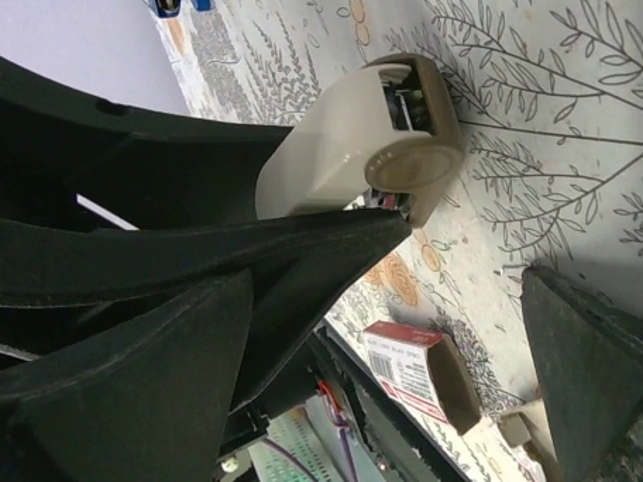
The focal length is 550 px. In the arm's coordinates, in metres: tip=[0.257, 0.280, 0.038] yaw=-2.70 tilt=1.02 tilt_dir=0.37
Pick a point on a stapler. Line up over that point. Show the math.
Stapler: pixel (378, 140)
Spot straight below the gripper: (487, 228)
Error right in the image: about -0.011 m
Error up in the image: about 0.038 m
Image right, in the arm's axes = (cos(yaw), sin(yaw)) = (cos(-2.70), sin(-2.70)) = (-0.904, -0.427)
Image up, in the arm's axes = (-sin(yaw), cos(yaw)) = (0.427, -0.904)
Move = error right * image right + error up * image up = -0.011 * (-0.904, -0.427) + 0.038 * (0.427, -0.904) = (0.026, -0.030) m
Target = tip + move = (0.257, 0.280) + (0.026, -0.030) = (0.283, 0.250) m
Length of the move = sqrt(0.026^2 + (-0.030)^2) = 0.040 m
Already lined up (within 0.02 m)? 0.040 >= 0.02, so no
